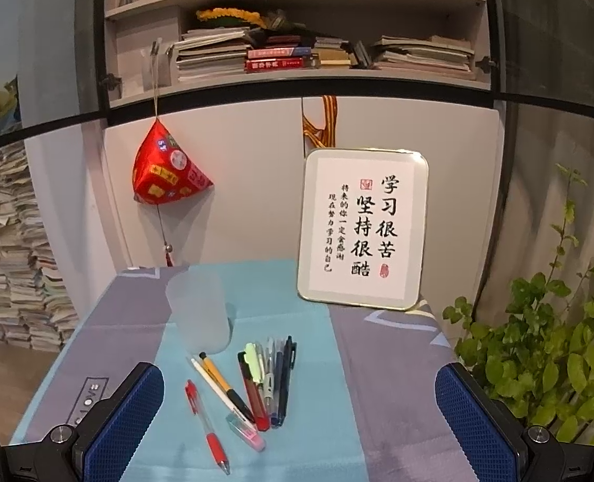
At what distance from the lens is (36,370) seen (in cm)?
96.7

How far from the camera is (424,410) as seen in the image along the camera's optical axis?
302 mm

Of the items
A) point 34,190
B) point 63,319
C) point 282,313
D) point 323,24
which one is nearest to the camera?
point 282,313

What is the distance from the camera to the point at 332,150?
500mm

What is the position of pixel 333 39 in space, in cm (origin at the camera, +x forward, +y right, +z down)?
(80.7, 10.1, -58.8)

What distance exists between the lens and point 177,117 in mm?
710

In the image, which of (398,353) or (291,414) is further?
(398,353)

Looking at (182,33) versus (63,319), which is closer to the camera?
(182,33)

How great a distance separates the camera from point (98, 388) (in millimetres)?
340

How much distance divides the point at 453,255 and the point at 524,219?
0.816 ft

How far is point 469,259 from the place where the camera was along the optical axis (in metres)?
0.884

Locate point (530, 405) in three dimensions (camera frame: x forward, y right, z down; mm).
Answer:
(469, 480, 322)

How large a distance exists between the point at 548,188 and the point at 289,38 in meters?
0.792

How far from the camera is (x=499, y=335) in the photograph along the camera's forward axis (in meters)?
0.510

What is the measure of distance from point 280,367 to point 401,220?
274 mm

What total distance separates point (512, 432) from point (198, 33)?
3.102 ft

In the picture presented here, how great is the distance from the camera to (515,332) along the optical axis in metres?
0.472

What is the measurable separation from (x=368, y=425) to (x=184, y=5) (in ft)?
3.270

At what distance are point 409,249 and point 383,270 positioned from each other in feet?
0.164

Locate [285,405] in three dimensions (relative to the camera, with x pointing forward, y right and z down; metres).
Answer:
(0.324, -0.013, 0.180)

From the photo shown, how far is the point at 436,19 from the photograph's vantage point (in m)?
0.817

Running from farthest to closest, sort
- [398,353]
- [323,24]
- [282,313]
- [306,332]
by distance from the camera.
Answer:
[323,24], [282,313], [306,332], [398,353]

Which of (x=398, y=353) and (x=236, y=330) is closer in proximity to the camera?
(x=398, y=353)
